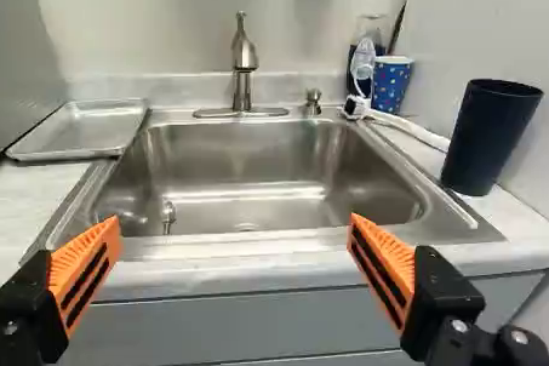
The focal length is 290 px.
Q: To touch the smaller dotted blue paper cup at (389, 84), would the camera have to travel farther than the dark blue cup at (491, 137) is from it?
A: yes
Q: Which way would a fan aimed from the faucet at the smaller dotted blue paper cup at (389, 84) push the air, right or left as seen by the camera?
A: right
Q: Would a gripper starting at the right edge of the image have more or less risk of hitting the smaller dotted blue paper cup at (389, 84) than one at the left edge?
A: more
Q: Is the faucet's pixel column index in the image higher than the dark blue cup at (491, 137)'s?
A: no
